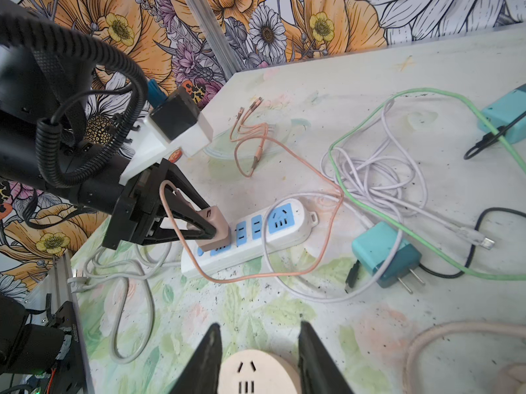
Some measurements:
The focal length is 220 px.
Query: Does the hand's line of travel pass the pink plug @ 221,237 at a distance of 40 millimetres or less?
Result: No
Query: Measure the sideways offset of the teal charger @ 384,255 from the jaws.
Result: Right 115 millimetres
Query: What is the remaining forward travel for the fingers to reach the pink plug @ 221,237?
Result: 168 millimetres
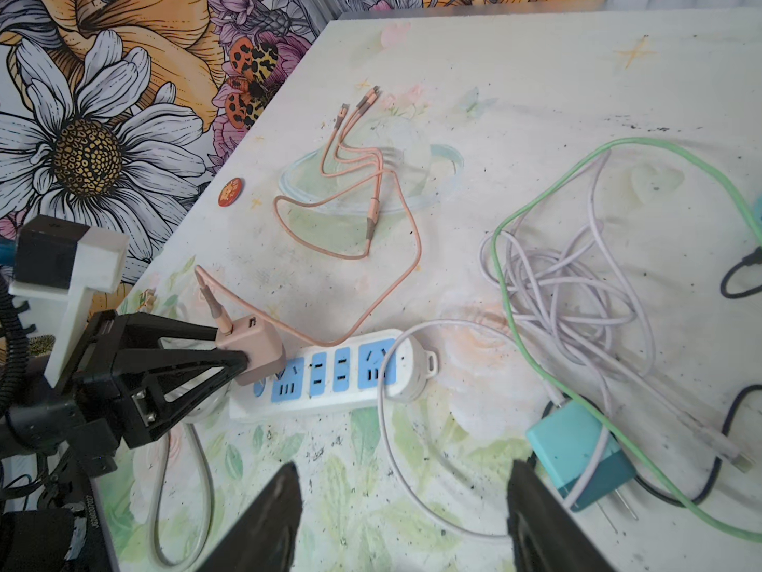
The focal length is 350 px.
Query: Measure the sideways offset of the teal charger @ 580,451 from the jaws.
Result: Right 101 millimetres
Query: What is the remaining forward travel for the fingers to reach the teal charger @ 580,451?
Result: 71 millimetres
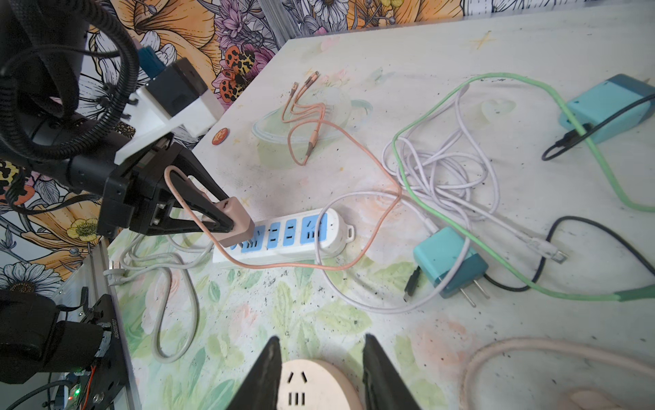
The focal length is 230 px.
Query: Measure the sideways offset of the plug @ 237,227 from the jaws.
Result: Left 92 millimetres
Query: What is the remaining forward travel for the fingers to reach the hub @ 312,386?
Result: 51 millimetres
